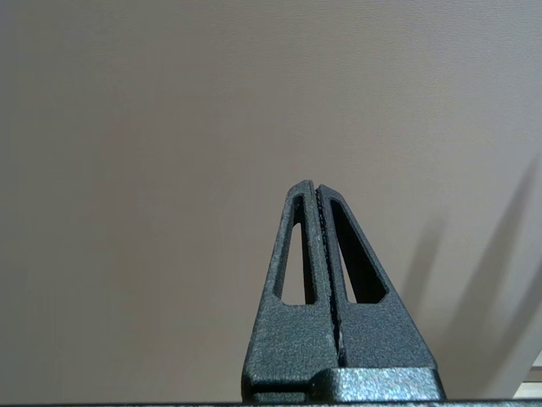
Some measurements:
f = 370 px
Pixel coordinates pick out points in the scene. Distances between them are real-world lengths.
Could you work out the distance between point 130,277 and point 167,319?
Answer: 91 millimeters
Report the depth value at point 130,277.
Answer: 483 millimeters
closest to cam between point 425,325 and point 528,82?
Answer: point 528,82
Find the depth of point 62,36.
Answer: 326 millimeters
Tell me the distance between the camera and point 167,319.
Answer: 529 millimeters
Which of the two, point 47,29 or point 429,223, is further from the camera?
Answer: point 429,223
